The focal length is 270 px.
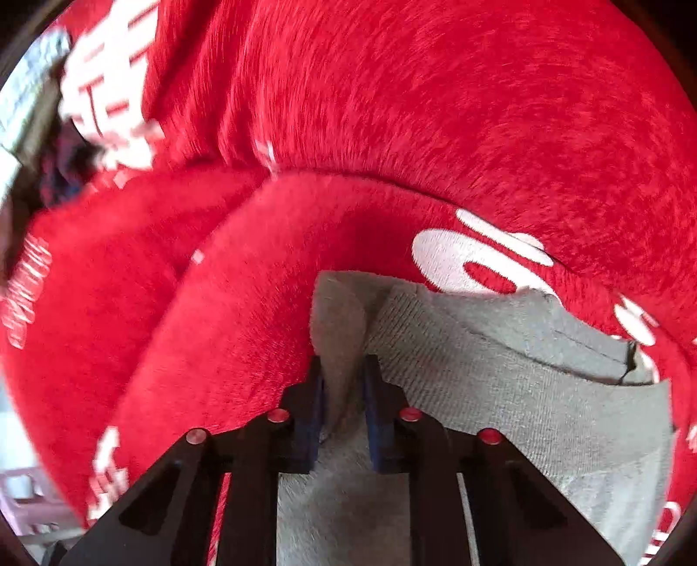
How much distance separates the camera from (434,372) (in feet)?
0.425

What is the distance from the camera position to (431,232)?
0.633 feet

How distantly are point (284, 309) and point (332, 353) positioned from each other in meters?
0.064

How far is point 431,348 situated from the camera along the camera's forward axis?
135 mm

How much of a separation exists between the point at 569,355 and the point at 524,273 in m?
0.075

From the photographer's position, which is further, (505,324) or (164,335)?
(164,335)

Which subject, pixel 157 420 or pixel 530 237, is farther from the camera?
pixel 530 237

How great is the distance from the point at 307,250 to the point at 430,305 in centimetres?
9.5

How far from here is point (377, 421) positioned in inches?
3.06

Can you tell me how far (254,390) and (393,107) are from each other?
18.8 cm

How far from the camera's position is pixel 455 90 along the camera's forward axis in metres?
0.101

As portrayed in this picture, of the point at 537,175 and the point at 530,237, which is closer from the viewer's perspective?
the point at 537,175

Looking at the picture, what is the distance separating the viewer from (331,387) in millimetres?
111

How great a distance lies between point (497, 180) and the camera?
0.138 m

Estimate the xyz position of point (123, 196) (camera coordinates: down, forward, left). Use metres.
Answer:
(-0.120, 0.223, 0.260)

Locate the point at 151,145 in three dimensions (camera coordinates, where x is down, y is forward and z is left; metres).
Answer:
(-0.187, 0.229, 0.235)

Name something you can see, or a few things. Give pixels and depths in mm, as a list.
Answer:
- garment (523, 392): 125 mm

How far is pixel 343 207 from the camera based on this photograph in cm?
21.0
